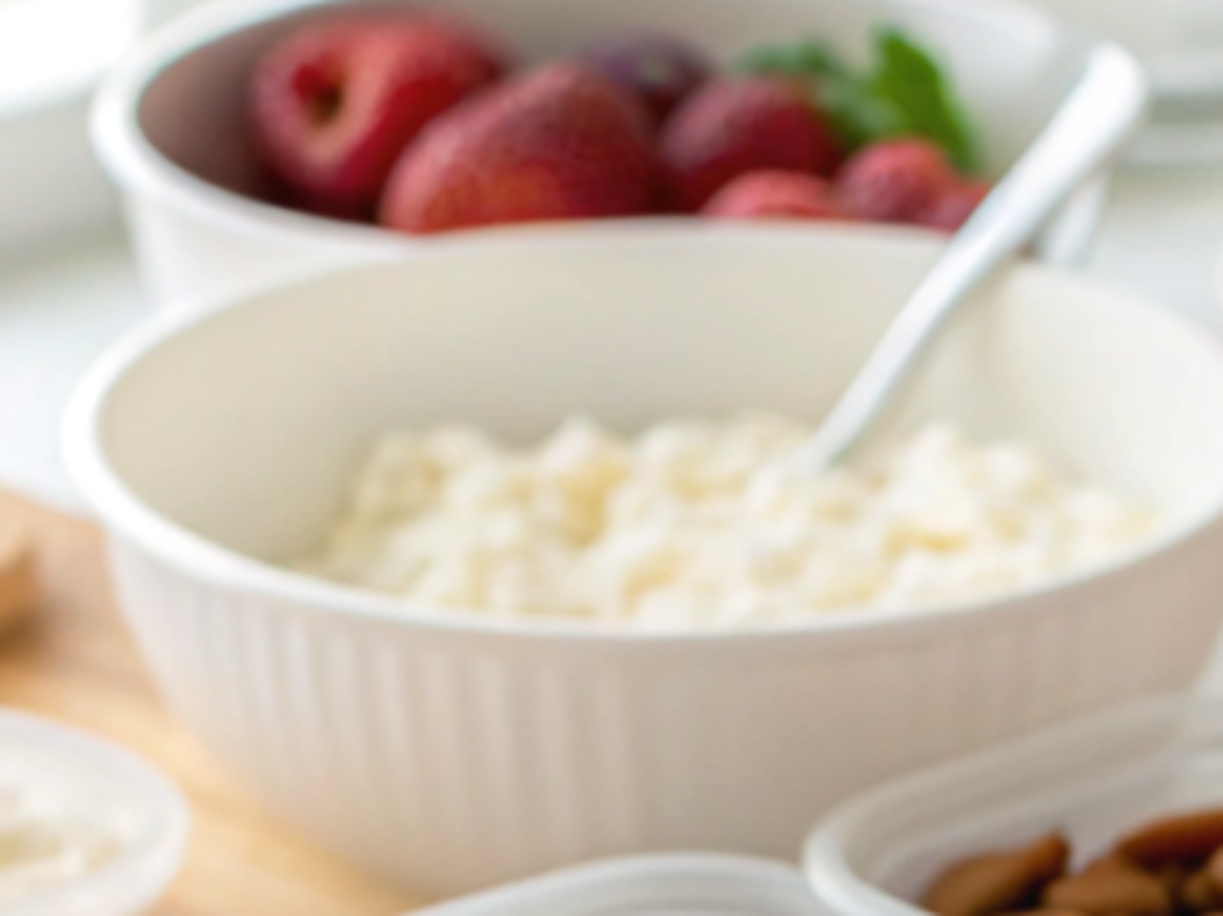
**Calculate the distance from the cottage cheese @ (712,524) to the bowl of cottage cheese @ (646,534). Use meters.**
0.015m

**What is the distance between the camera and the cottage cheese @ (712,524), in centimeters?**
90.0cm

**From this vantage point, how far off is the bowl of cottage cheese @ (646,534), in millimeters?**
889mm

